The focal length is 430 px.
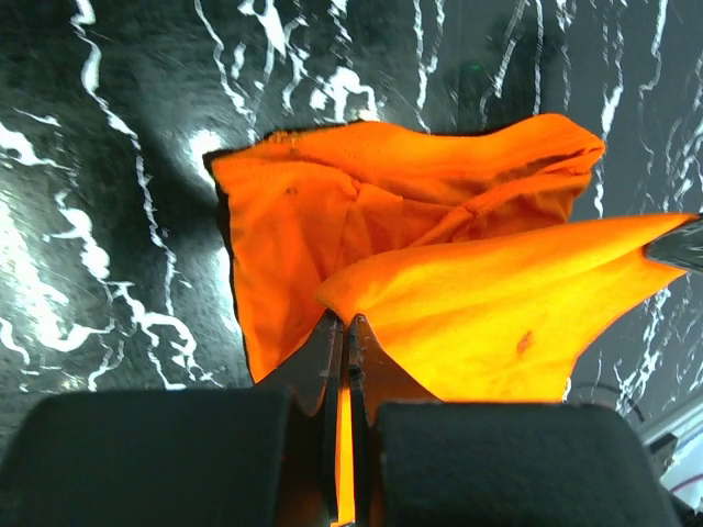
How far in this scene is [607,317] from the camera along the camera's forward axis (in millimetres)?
240

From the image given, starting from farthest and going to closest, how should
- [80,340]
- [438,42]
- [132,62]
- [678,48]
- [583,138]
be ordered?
[678,48]
[583,138]
[438,42]
[80,340]
[132,62]

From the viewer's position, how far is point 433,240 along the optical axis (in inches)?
8.00

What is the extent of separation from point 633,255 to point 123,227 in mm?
245

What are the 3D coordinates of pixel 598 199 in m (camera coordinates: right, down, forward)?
(0.172, -0.048, 0.298)

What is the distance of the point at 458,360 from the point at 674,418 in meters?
0.50

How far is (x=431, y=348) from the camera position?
195 mm

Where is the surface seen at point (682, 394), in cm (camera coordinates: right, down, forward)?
(40.3, 15.6, 51.8)

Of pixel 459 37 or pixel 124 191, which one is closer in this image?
pixel 124 191

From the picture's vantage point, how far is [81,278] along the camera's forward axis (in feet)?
0.53

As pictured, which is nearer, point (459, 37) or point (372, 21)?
point (372, 21)

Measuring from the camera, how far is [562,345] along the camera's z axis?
24.1 centimetres

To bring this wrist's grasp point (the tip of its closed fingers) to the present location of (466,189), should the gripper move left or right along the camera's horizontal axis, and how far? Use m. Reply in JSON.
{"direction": "right", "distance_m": 0.059}

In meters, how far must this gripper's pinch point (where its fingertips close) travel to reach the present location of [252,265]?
0.05

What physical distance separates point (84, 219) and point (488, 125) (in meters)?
0.20

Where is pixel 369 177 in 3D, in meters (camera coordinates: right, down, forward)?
(0.007, -0.041, 0.194)

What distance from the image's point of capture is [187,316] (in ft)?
0.62

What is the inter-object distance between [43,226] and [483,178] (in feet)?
0.63

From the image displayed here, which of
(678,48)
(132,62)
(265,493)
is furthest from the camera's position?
(678,48)

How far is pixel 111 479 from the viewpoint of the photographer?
0.03 metres

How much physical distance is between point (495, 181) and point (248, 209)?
127mm

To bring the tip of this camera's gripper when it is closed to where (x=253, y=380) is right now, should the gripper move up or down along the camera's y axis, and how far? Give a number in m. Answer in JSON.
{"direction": "down", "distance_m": 0.037}

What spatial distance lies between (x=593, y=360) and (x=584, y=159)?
222 mm

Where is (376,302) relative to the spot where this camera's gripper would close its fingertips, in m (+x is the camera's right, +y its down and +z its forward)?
(0.010, -0.007, 0.003)

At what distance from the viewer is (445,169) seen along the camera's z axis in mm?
209

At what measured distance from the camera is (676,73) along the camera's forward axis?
0.951ft

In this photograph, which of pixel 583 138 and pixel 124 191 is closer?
pixel 124 191
